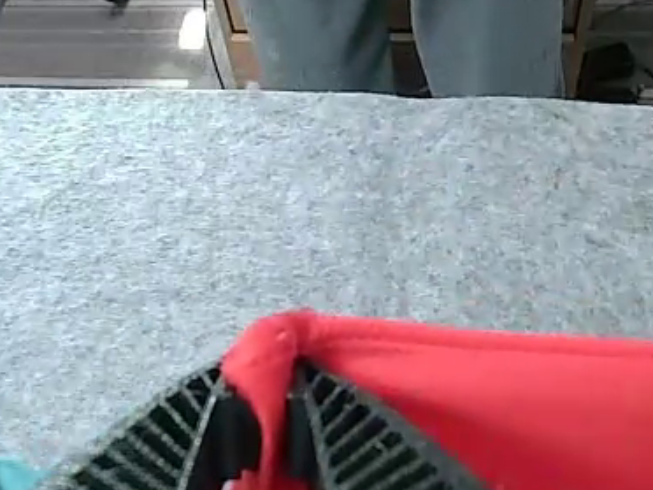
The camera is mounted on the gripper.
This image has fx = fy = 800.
### How far apart, point to point, are the surface at (227,232) and the surface at (287,411) (meters)? Digits only.
0.222

### How far apart are the surface at (74,153) and the surface at (588,201) in real space, point to point (meters)? Digits only.
0.231

### What distance separates the surface at (227,232) from the camera (meters)? Digits only.
0.339

### Which is closer to the camera if you compare the surface at (225,332) and the surface at (369,489)?
surface at (369,489)

### Determine the distance from the surface at (225,332) to the surface at (609,446). [meters] Digits only.
0.197

